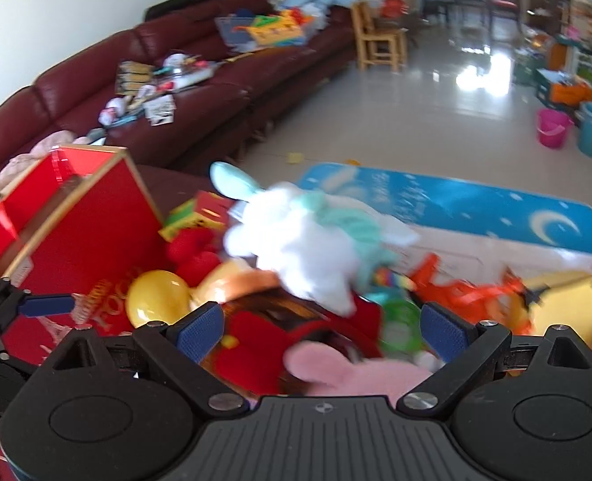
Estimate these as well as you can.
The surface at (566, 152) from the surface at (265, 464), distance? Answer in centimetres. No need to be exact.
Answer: around 195 cm
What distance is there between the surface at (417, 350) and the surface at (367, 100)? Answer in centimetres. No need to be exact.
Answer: around 205 cm
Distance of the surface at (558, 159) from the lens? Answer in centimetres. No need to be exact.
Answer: around 125 cm
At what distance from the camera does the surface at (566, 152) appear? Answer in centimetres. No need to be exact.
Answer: around 127 cm
